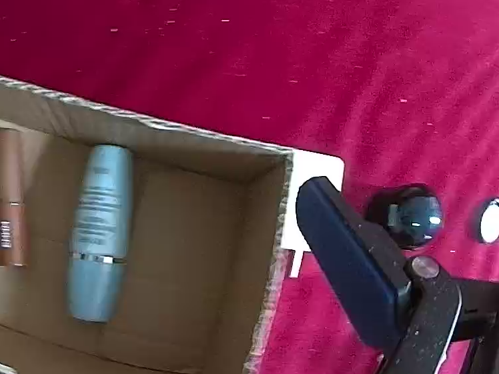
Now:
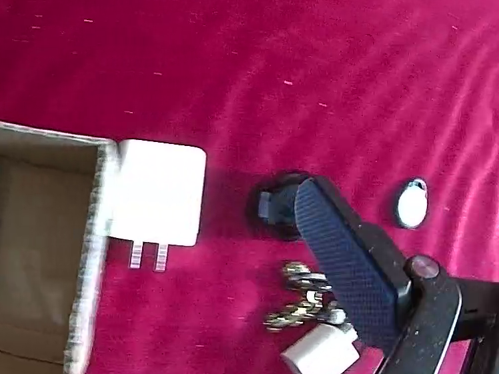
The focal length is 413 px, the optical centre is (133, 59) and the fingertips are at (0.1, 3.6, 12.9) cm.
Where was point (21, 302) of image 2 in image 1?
[152, 312]
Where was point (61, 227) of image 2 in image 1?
[202, 235]
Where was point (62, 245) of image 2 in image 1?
[200, 253]
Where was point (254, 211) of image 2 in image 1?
[382, 221]
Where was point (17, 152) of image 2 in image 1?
[168, 154]
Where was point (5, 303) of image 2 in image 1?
[133, 314]
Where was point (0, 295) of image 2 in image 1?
[129, 306]
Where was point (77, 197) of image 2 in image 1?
[220, 203]
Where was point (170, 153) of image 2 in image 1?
[319, 163]
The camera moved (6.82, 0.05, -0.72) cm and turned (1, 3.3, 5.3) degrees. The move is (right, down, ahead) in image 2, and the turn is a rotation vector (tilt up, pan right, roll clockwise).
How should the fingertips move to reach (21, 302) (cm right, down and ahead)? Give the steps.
Match in image 1: (152, 312)
Lens distortion: too large to triangulate
Estimated depth ≈ 18.5 cm
Right of the camera ≈ -5.9 cm
Down from the camera ≈ 12.9 cm
From the fingertips = (right, down, depth) − fingertips = (-5.9, 12.9, 18.5) − (0.1, 3.6, 12.9) = (-6.0, 9.3, 5.6) cm
Between the fingers? no
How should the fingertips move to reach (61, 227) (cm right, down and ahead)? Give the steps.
Match in image 1: (202, 235)
Lens distortion: too large to triangulate
Estimated depth ≈ 20.4 cm
Right of the camera ≈ -3.8 cm
Down from the camera ≈ 8.9 cm
From the fingertips = (right, down, depth) − fingertips = (-3.8, 8.9, 20.4) − (0.1, 3.6, 12.9) = (-3.9, 5.3, 7.5) cm
Between the fingers? no
